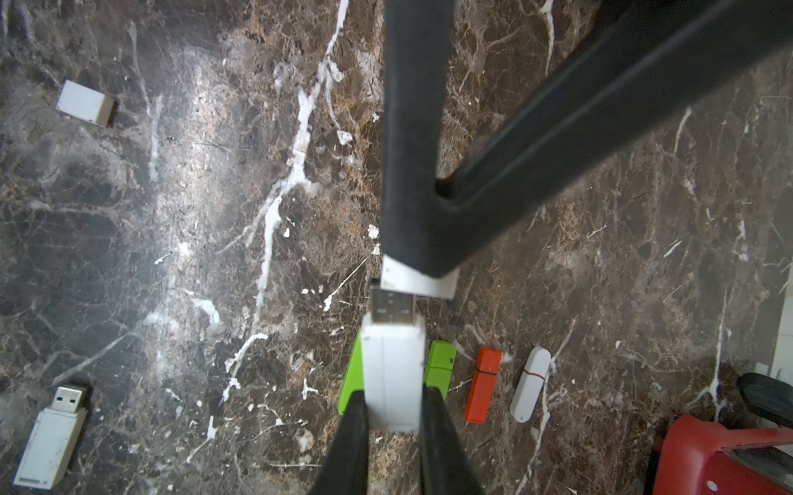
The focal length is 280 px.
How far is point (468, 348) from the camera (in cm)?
22.3
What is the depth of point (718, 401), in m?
0.302
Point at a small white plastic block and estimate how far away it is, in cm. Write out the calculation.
Position in the image: (86, 104)
Opposite edges: (79, 118), (91, 89)
Span in the image = sqrt((91 - 79)^2 + (118 - 89)^2) = 31 px
Actual span ≈ 1.6 cm
Distance from the camera = focal length * actual span / span in the image = 280 * 1.6 / 31 = 14.5 cm
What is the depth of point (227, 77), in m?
0.171
